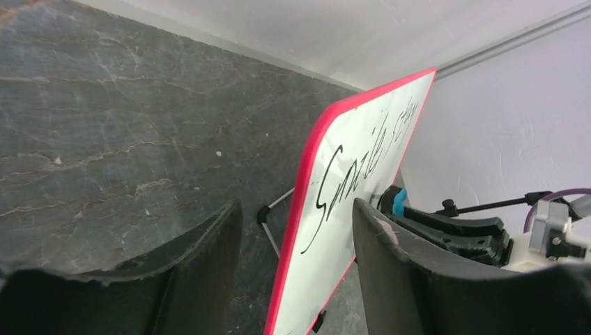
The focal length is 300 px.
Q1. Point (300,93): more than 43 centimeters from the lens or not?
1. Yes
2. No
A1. 1. Yes

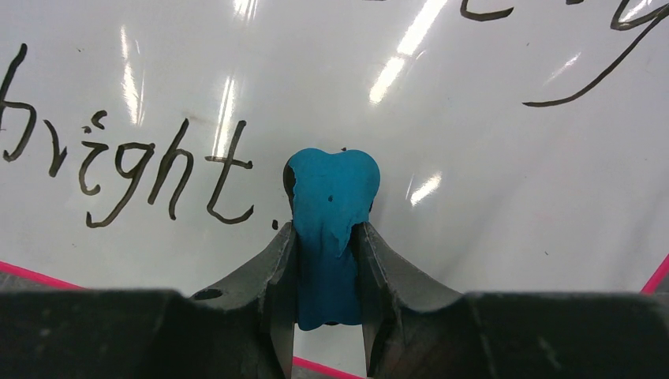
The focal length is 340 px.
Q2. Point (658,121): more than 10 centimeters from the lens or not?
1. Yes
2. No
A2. 1. Yes

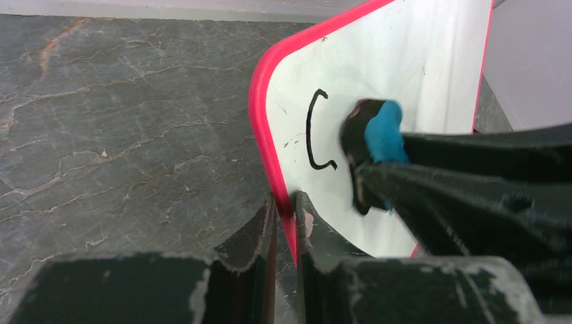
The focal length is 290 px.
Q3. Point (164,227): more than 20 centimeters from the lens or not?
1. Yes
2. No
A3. 1. Yes

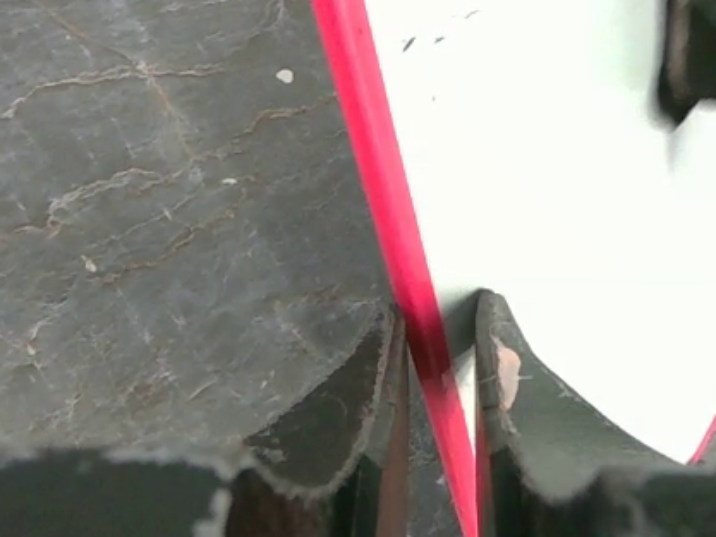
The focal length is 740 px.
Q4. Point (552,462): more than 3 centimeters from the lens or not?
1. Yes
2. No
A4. 1. Yes

